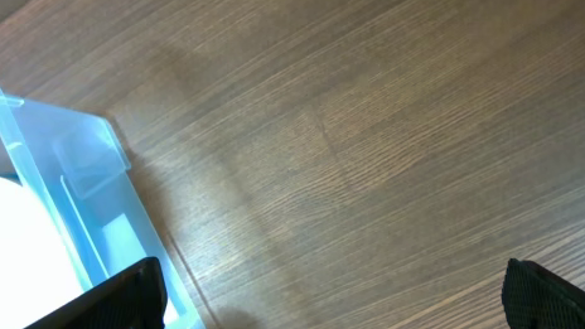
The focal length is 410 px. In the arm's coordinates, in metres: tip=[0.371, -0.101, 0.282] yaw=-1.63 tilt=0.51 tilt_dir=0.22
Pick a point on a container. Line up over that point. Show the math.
Container: pixel (40, 144)
Spot straight below the gripper: (394, 185)
Error right in the image ≈ -0.282 m
Error up in the image ≈ 0.035 m
Image right, in the arm's axes = (cos(yaw), sin(yaw)) = (cos(-1.63), sin(-1.63)) = (-0.059, -0.998)
Image up, in the arm's axes = (-sin(yaw), cos(yaw)) = (0.998, -0.059)
Move = error right × image right + error up × image up = -0.282 × (-0.059, -0.998) + 0.035 × (0.998, -0.059) = (0.052, 0.279) m
Target = tip + move = (0.371, -0.101) + (0.052, 0.279) = (0.423, 0.178) m
Distance to move = √(0.052² + 0.279²) = 0.284 m
Lined up already (within 0.02 m)? 0.284 ≥ 0.02, so no
